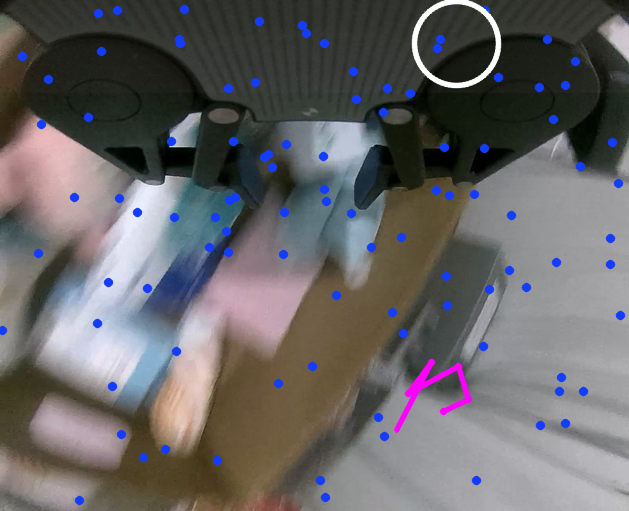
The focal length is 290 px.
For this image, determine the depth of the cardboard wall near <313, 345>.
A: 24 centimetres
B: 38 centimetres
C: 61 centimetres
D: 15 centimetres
A

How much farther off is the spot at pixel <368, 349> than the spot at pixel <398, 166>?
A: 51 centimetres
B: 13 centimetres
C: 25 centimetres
B

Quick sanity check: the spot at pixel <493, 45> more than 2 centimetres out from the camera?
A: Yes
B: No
A

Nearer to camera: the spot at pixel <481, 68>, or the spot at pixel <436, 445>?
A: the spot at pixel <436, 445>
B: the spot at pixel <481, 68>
B

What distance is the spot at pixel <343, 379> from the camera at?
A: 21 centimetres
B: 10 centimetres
A

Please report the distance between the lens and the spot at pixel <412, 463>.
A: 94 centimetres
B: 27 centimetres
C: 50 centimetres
A

